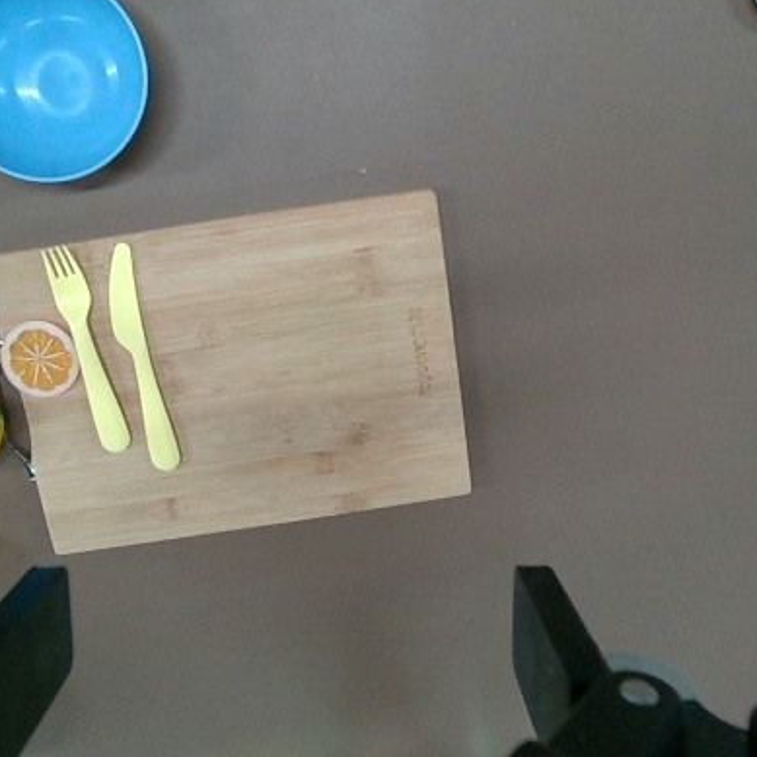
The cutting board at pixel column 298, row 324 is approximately 32.3 centimetres in width.
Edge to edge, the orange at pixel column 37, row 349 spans 5.4 centimetres.
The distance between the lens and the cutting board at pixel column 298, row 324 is 55.5 centimetres.
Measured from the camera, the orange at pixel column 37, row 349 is 54.8 centimetres away.
